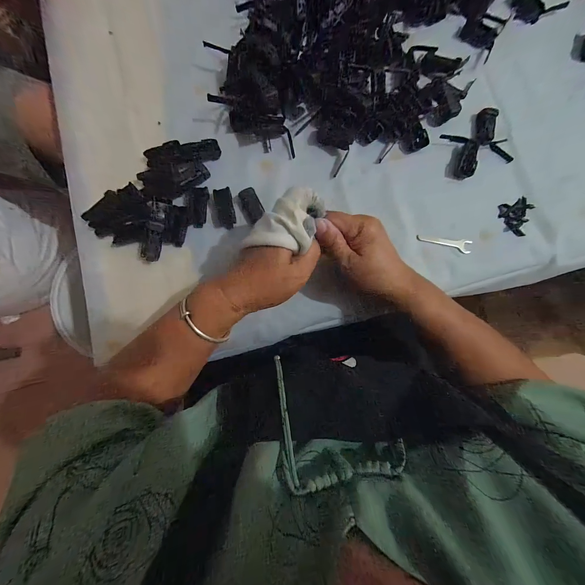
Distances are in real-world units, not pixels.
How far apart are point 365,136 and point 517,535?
15.02 inches

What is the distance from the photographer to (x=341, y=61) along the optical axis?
1.034ft

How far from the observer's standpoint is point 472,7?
0.347m

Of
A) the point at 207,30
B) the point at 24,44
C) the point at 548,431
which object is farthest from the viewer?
the point at 24,44

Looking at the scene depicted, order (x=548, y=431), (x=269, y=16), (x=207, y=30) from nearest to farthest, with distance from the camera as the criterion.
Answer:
(x=548, y=431) < (x=269, y=16) < (x=207, y=30)

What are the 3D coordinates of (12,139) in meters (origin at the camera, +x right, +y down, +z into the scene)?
(-0.596, -0.326, 0.537)

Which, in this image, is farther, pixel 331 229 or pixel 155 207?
pixel 155 207

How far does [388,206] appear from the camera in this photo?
1.057 ft

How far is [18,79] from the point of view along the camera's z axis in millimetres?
497

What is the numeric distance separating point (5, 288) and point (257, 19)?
846 mm

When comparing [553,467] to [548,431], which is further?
[548,431]

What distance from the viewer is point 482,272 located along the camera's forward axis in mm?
318

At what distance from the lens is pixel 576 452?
0.600 ft

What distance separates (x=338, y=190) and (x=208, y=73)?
9.54 inches

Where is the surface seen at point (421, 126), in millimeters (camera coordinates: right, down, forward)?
(163, -210, 319)

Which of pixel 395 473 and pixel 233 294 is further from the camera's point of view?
pixel 233 294

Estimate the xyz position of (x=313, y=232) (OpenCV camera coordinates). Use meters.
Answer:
(0.018, -0.052, 0.218)

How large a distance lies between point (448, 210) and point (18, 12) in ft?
2.681

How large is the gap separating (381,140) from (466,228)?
0.510 ft

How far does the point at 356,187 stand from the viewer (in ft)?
1.061

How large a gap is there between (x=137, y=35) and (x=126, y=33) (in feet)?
0.050

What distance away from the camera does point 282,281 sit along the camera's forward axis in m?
0.212

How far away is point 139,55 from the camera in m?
0.340
